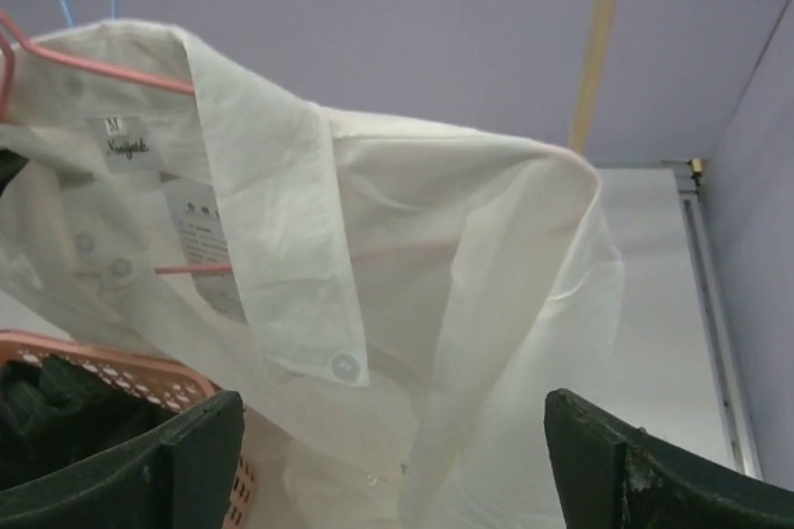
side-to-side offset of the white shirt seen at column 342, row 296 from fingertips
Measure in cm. left: 1.9 cm
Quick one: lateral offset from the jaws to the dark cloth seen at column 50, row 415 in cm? left: 29.8 cm
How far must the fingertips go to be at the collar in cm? 10.1 cm
